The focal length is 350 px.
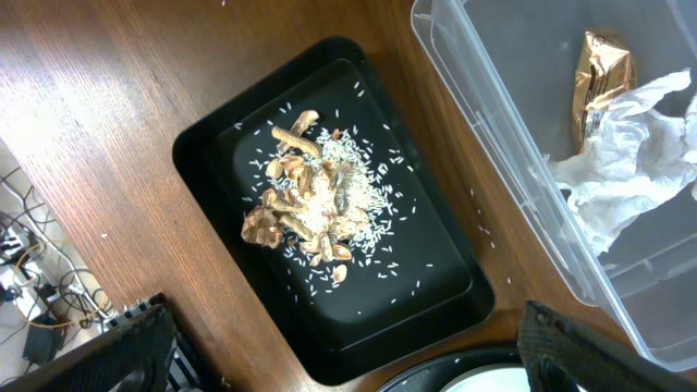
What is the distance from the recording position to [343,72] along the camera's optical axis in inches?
12.36

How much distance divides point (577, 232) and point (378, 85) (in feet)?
0.576

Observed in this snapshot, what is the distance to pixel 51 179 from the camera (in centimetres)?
36.6

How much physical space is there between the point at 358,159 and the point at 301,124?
6.1cm

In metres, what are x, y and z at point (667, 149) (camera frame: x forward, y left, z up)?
(0.280, -0.254, 0.037)

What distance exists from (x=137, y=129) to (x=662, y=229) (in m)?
0.498

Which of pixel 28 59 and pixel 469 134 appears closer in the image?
pixel 469 134

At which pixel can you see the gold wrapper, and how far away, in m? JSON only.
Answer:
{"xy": [604, 71], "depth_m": 0.268}

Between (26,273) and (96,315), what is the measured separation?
0.957 feet

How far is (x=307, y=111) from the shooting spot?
32.0cm

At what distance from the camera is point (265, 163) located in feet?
1.109

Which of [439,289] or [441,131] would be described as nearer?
[441,131]

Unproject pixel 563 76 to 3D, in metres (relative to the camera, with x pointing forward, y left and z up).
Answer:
(0.297, -0.181, 0.101)

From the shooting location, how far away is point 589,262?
225 millimetres

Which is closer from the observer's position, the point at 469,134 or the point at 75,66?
the point at 469,134

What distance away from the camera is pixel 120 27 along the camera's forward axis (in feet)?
1.080

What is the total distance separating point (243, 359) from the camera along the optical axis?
38.4cm

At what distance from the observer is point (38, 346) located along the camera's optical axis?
129.5 cm
